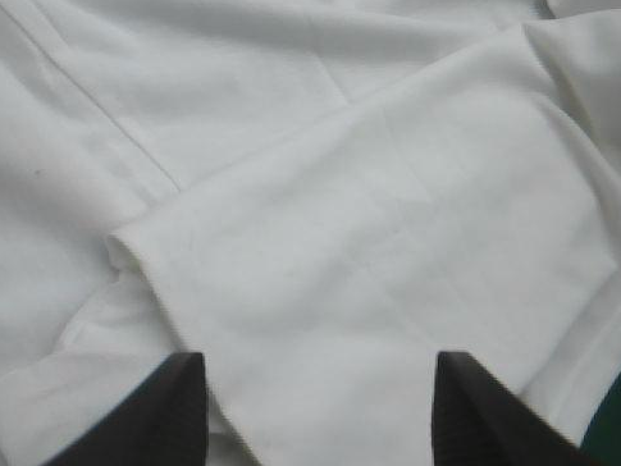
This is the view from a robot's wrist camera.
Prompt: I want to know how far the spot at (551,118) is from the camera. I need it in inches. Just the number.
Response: 13.7

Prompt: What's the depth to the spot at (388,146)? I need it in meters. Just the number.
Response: 0.292

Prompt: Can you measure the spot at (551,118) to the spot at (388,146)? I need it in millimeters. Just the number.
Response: 113

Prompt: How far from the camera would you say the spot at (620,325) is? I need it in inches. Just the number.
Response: 13.3

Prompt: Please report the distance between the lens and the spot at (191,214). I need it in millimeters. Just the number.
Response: 241

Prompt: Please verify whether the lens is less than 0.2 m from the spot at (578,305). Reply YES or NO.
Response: NO

